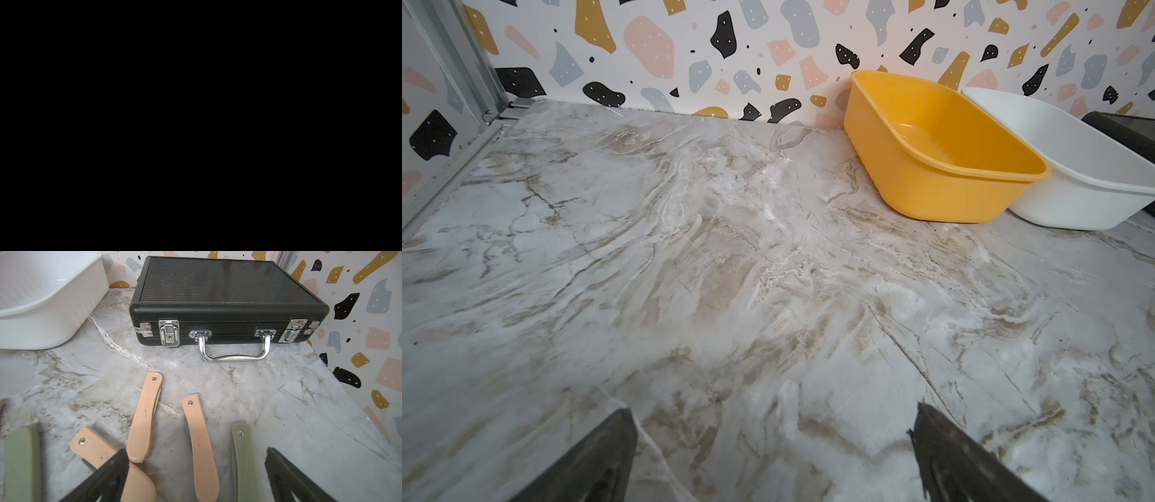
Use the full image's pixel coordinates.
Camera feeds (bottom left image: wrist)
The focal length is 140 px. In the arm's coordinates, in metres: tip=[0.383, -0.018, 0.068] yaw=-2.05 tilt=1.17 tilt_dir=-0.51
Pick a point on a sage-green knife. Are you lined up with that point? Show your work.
Sage-green knife: pixel (242, 463)
Spot straight below the gripper: (196, 469)
Offset right in the image ≈ 0.045 m
Offset up in the image ≈ 0.005 m
Image right, in the arm's axes = (cos(yaw), sin(yaw)) = (cos(-2.05), sin(-2.05)) = (-0.461, -0.887)
Image up, in the arm's axes = (-sin(yaw), cos(yaw)) = (0.887, -0.461)
Move = offset right * image right + offset up * image up = 0.045 * (-0.461, -0.887) + 0.005 * (0.887, -0.461) = (-0.016, -0.042) m
New position = tip + move = (0.383, -0.018) + (-0.016, -0.042) = (0.367, -0.060) m
Distance to move = sqrt((-0.016)^2 + (-0.042)^2) = 0.045 m
Lined up (within 0.02 m)? 0.045 >= 0.02, so no
